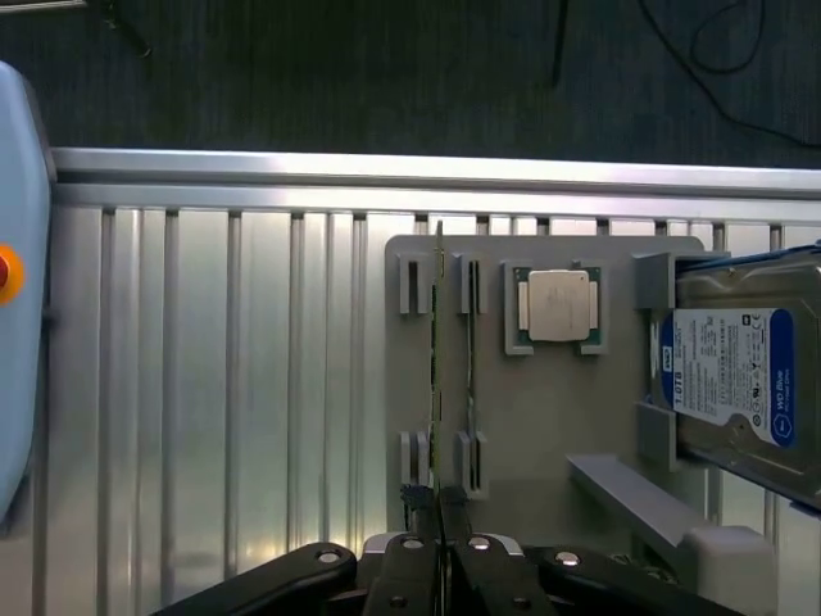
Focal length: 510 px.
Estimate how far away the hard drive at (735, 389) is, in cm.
24.8
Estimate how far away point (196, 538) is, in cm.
32.0
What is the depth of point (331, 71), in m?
1.16
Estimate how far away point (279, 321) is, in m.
0.32
